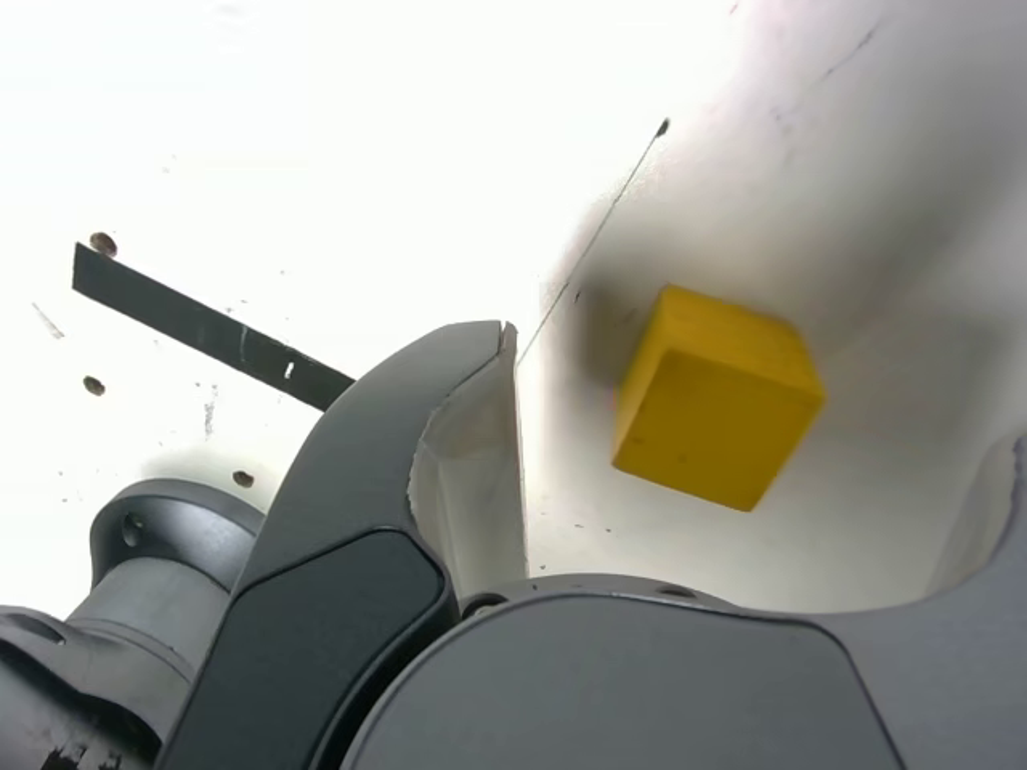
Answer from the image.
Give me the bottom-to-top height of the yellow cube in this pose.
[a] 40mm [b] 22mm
a
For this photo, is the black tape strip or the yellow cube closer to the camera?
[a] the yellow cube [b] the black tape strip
a
